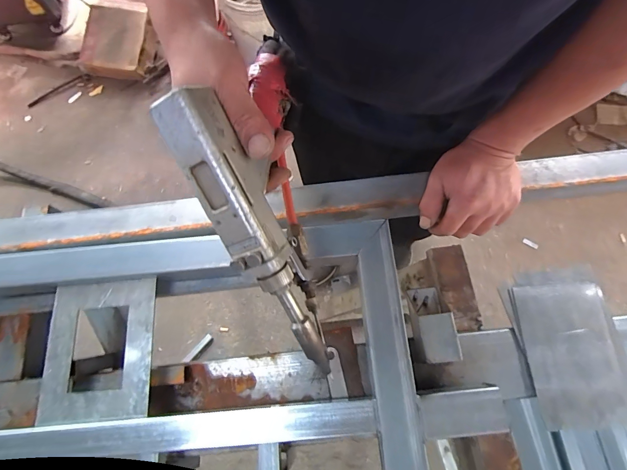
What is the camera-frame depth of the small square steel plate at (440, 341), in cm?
37.7
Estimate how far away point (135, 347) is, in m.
0.38
